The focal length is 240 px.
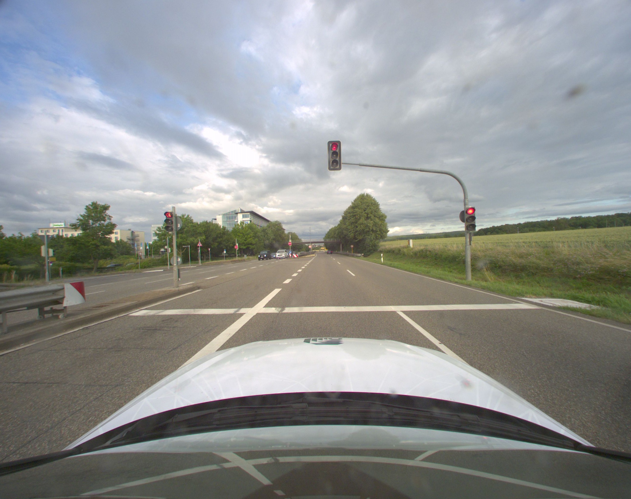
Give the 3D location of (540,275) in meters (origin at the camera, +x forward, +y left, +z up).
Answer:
(10.67, -9.97, -1.22)

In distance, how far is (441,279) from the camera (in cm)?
1158

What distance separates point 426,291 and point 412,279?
11.5ft

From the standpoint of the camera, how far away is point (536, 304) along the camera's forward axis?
20.2 feet

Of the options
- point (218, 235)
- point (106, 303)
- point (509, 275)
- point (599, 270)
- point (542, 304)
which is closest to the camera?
point (542, 304)

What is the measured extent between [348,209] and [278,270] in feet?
136

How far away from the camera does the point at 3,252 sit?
39.6 meters

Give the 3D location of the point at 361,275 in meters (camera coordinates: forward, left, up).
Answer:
(13.58, -2.40, -1.58)

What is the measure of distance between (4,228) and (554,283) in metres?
79.7

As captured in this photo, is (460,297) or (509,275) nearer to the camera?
(460,297)

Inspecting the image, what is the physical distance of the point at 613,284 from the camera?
811 centimetres

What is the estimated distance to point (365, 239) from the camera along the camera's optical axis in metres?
48.4

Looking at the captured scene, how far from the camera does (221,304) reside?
6928mm

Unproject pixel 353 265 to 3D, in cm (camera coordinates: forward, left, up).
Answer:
(2201, -310, -162)

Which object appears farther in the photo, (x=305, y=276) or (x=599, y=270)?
(x=305, y=276)

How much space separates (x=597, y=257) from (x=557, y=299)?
456 centimetres

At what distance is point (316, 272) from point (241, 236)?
67.7m

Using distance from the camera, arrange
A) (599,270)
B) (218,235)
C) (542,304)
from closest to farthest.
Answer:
1. (542,304)
2. (599,270)
3. (218,235)

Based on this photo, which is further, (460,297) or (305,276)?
(305,276)

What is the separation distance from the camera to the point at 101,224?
45.8 meters

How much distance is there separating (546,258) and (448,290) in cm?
679

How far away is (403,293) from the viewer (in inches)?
319

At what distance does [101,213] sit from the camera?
43.0 m
